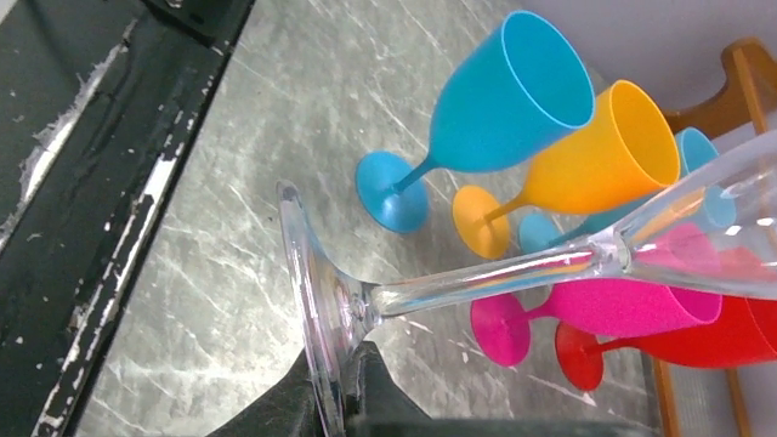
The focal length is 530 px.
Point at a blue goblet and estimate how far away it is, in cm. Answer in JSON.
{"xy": [517, 94], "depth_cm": 29.5}
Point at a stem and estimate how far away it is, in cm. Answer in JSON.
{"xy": [584, 259], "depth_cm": 13.8}
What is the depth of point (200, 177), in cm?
34.9
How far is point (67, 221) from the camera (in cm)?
29.2
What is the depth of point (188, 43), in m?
0.373
